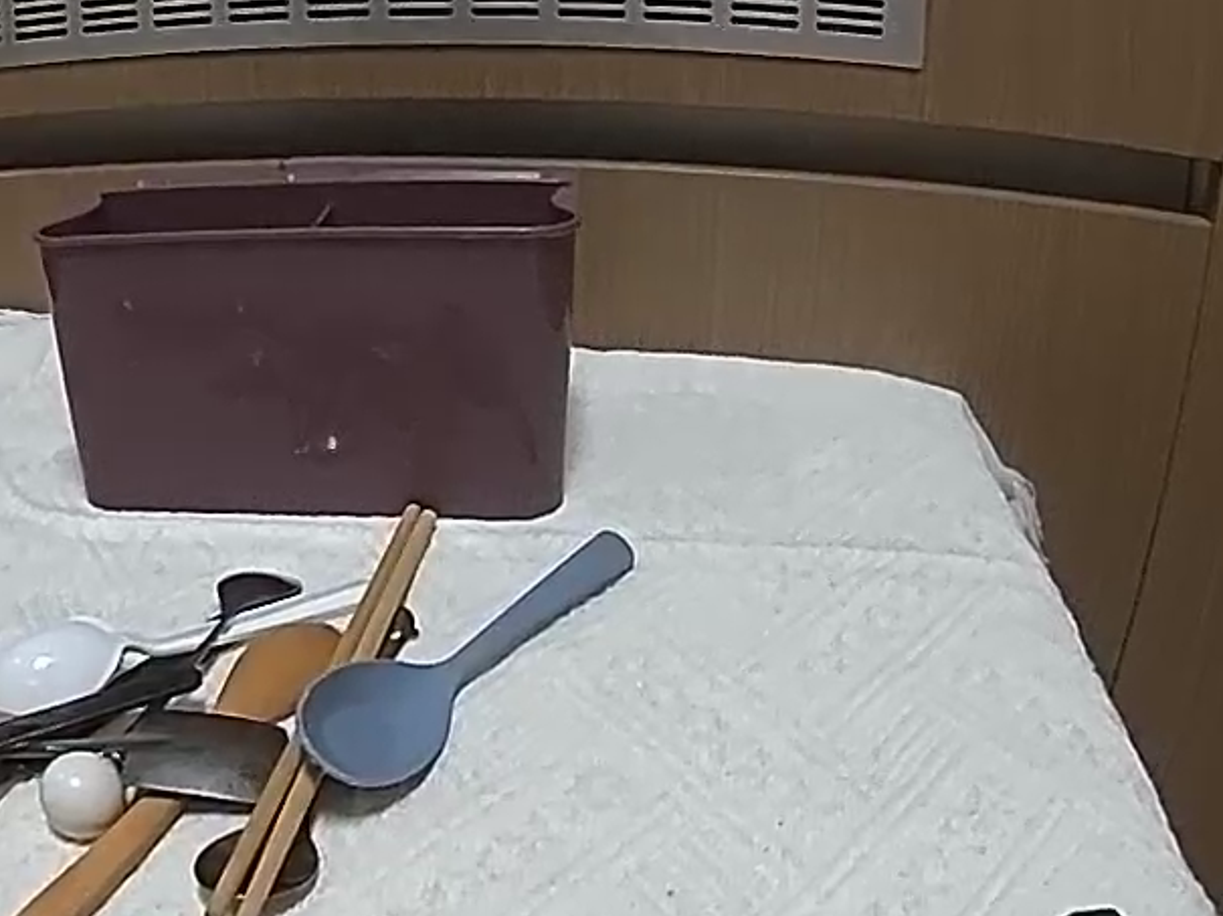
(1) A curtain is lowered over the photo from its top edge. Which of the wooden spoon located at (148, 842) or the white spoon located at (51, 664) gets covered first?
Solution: the white spoon
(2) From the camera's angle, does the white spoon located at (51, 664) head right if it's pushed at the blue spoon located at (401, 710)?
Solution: yes
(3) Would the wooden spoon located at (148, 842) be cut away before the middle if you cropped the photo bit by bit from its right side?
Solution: no
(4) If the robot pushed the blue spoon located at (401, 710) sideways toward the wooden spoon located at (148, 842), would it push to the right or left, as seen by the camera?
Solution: left
